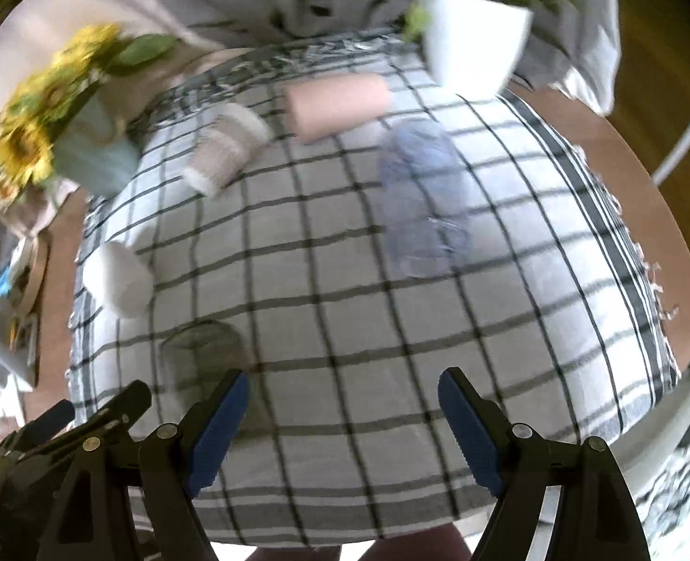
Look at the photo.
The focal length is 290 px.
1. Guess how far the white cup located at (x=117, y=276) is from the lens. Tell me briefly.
Measured from the camera, the white cup located at (x=117, y=276) is 21.6 centimetres away.
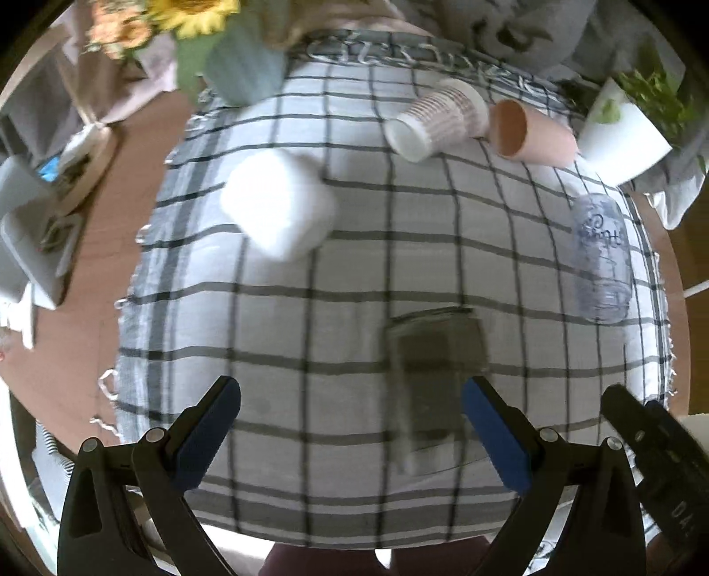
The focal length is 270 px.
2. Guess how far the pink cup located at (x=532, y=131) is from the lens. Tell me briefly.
Measured from the camera, the pink cup located at (x=532, y=131) is 19.0 centimetres away.
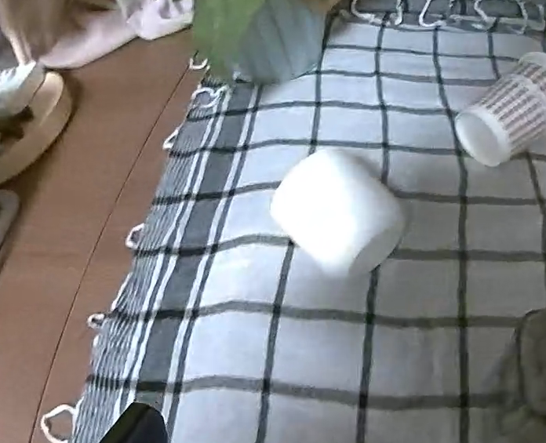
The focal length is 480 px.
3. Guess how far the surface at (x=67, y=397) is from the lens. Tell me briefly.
Measured from the camera, the surface at (x=67, y=397) is 31.0 centimetres away.
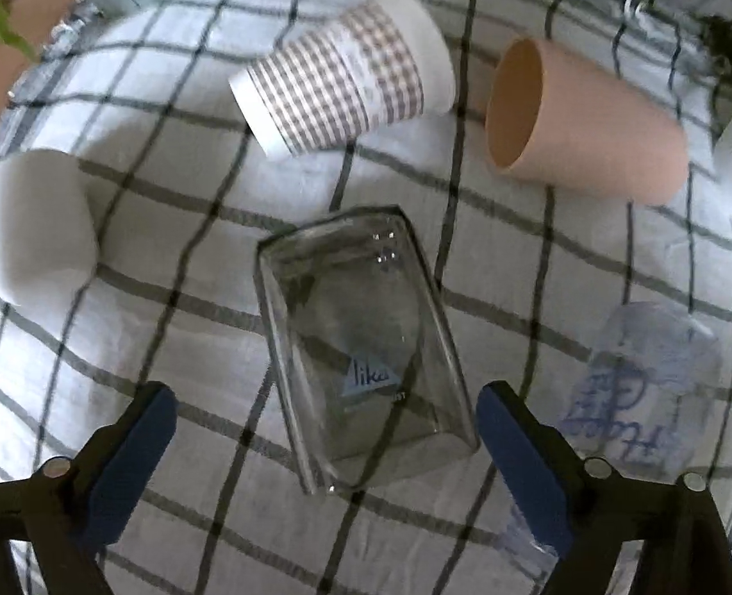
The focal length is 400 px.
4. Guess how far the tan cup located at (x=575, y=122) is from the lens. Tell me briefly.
Measured from the camera, the tan cup located at (x=575, y=122) is 14.1 centimetres away.
